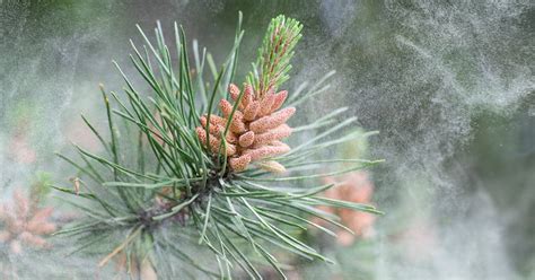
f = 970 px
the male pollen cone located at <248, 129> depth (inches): 16.8
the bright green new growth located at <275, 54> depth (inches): 16.2
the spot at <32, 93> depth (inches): 19.1
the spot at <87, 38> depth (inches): 19.8
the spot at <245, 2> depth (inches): 21.1
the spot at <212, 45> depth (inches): 21.8
